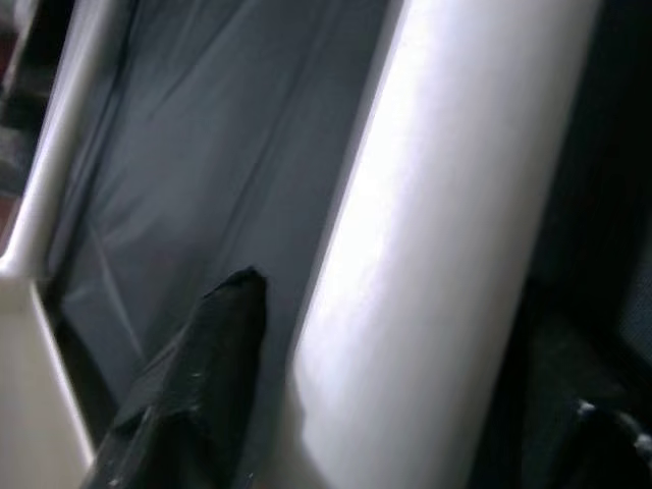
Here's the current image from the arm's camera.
Taking depth into account, pixel [307, 390] and pixel [372, 404] are 0.012 metres apart.
In camera coordinates, pixel [376, 279] has a depth of 0.072 metres.
From the lens, pixel [372, 404] is about 0.067 metres away.
Along the camera's viewing axis, pixel [414, 328] is 0.068 metres out.
The distance from the camera to pixel [381, 333] is 0.069 metres.
